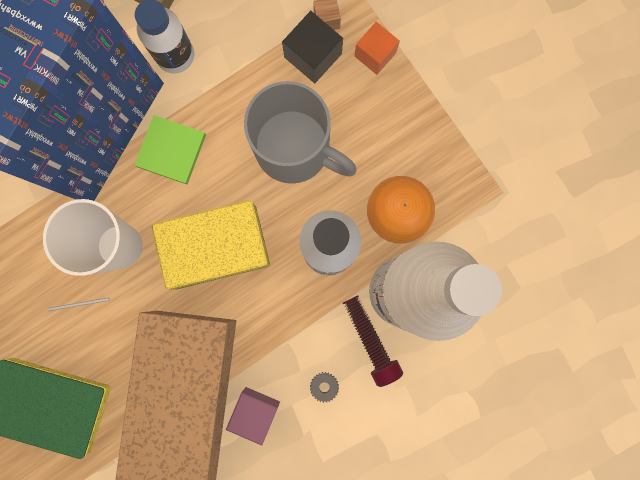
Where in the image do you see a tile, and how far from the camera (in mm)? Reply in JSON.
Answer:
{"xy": [170, 149], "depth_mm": 653}

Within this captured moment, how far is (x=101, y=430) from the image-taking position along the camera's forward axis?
0.636m

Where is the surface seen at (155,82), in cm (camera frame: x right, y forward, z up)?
(-17.6, 64.7, 16.9)

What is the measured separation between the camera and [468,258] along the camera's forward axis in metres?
0.450

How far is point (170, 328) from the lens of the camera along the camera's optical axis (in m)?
0.581

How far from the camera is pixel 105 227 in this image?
642 millimetres

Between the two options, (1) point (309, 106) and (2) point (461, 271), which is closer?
(2) point (461, 271)

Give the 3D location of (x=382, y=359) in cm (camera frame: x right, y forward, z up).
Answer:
(6.4, 61.9, -12.3)

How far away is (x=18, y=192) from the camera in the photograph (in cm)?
65.9

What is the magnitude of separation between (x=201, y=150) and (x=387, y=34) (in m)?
0.236

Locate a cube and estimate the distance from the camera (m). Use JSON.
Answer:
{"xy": [253, 415], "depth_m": 0.599}

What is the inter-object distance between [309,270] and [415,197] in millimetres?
141

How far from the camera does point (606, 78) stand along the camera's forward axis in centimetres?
66.9

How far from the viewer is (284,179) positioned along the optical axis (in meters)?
0.638

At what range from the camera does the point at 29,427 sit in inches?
24.07

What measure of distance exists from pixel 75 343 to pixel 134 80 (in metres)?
0.283

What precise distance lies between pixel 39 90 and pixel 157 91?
8.22 inches

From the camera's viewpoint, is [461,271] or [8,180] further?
[8,180]

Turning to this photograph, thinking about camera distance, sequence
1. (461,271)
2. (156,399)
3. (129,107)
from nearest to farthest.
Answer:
(461,271), (156,399), (129,107)
